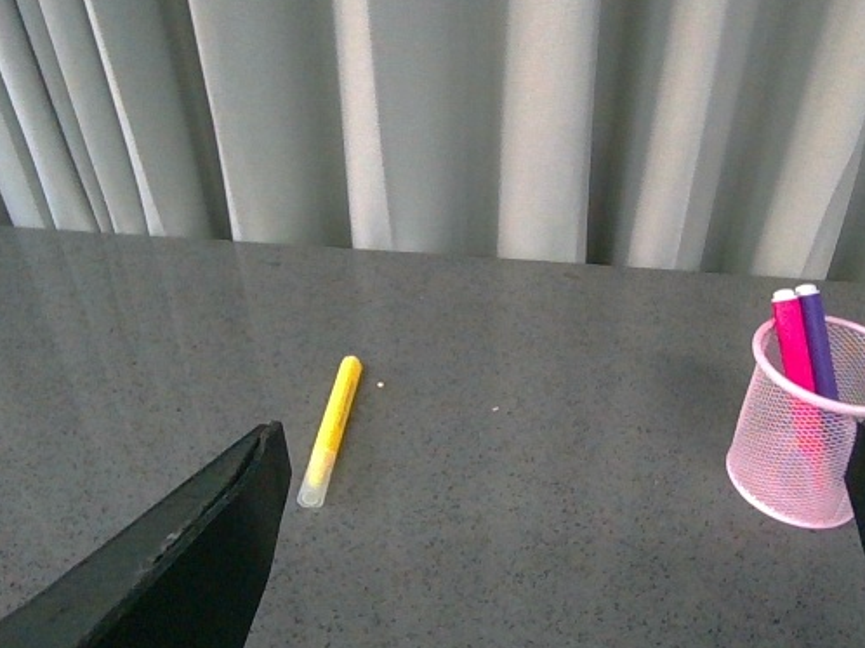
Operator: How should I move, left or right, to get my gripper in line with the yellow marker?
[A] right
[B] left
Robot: [B]
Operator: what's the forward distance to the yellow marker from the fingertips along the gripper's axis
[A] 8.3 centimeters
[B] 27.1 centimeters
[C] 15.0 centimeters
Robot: [B]
